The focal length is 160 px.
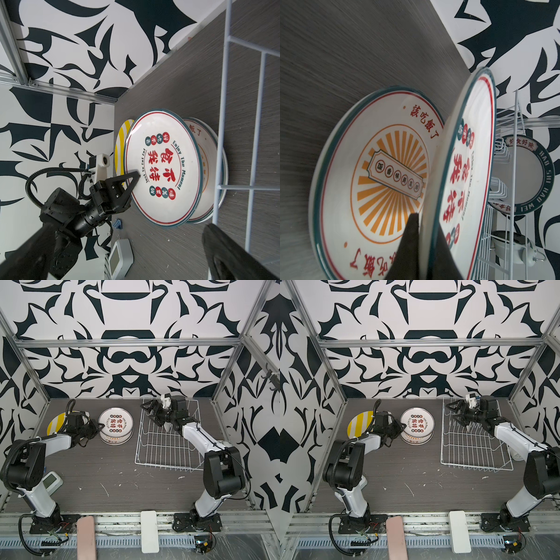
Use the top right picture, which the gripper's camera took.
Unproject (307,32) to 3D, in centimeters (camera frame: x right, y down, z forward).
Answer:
(-9.0, -8.0, 12.2)

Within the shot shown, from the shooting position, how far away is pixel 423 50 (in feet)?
0.821

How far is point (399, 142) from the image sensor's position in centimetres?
18.5

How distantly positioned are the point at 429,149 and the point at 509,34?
328 mm

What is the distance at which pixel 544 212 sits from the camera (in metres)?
0.632

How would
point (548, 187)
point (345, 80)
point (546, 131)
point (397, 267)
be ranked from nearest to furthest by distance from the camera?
1. point (397, 267)
2. point (345, 80)
3. point (548, 187)
4. point (546, 131)

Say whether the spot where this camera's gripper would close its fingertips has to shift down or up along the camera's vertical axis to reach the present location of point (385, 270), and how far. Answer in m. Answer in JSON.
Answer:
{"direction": "down", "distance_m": 0.076}

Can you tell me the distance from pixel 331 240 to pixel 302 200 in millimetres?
36

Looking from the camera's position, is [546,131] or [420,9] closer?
[420,9]

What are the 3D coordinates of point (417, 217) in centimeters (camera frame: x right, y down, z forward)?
(-0.1, 4.2, 9.3)

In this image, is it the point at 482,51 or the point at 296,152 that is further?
the point at 482,51

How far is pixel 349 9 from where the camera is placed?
0.149 m

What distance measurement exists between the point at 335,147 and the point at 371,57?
0.104 metres

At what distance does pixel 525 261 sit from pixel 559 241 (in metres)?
0.244

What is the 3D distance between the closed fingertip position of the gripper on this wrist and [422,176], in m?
0.128

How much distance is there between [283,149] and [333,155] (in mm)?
32

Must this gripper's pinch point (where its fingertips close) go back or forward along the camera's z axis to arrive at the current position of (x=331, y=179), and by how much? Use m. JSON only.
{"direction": "forward", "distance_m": 0.024}

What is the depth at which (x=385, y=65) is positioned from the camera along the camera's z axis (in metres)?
0.187

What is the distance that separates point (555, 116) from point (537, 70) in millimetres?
342

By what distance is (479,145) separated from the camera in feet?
0.593

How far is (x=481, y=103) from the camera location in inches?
6.14

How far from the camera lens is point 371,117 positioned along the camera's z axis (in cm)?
14.7

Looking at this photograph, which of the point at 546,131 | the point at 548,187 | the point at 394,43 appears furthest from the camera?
the point at 546,131

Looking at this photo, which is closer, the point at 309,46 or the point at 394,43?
the point at 309,46

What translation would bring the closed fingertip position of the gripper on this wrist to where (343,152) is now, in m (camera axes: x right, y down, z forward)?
(-0.063, -0.038, 0.031)

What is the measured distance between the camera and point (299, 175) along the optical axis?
0.393 ft

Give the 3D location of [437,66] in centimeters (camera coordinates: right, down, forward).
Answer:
(3.3, -12.8, 28.7)
